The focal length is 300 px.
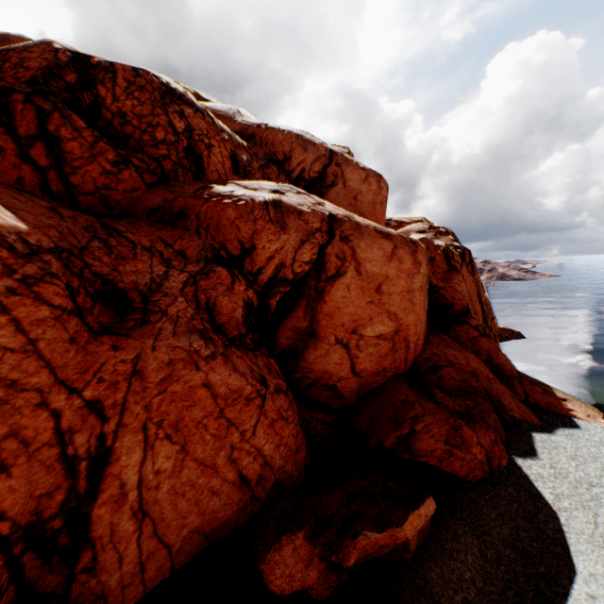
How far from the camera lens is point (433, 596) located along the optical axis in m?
8.83

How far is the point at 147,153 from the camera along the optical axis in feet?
49.5

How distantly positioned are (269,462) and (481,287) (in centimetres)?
2822

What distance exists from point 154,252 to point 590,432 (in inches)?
1059

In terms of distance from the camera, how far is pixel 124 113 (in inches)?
582

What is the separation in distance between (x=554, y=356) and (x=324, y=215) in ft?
114

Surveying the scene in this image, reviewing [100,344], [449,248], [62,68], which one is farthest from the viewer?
[449,248]

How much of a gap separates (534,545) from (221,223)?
17624mm

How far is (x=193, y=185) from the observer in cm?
1541

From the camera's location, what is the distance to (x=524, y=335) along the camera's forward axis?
4403 cm

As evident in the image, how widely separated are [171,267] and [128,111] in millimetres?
9144

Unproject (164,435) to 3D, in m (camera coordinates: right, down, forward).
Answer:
(-4.31, 4.19, 9.47)

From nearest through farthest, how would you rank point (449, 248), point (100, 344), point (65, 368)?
point (65, 368) → point (100, 344) → point (449, 248)

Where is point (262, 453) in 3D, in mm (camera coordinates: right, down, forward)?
(-1494, 5780, 11523)

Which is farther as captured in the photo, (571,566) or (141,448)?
(571,566)

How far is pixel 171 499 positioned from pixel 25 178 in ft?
45.2

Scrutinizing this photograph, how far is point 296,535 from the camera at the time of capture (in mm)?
8664

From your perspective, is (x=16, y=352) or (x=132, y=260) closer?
(x=16, y=352)

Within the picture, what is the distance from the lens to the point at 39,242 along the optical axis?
775 cm

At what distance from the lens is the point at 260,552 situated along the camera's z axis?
8.34 metres

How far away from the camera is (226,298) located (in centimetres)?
1314

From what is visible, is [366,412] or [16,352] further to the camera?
[366,412]

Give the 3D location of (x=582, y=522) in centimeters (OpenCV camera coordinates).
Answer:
(1122, 881, 1207)
